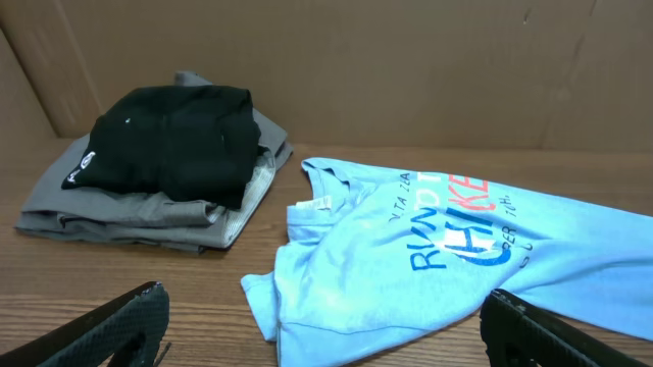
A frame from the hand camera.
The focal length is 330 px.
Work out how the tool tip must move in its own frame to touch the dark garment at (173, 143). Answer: Left by 6.9 inches, then down by 2.0 inches, then forward by 11.3 inches
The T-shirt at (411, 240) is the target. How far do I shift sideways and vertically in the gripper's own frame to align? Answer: Right by 3.6 inches, then down by 5.4 inches
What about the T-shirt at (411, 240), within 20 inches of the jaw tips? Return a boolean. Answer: True
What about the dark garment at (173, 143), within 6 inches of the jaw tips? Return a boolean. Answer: False
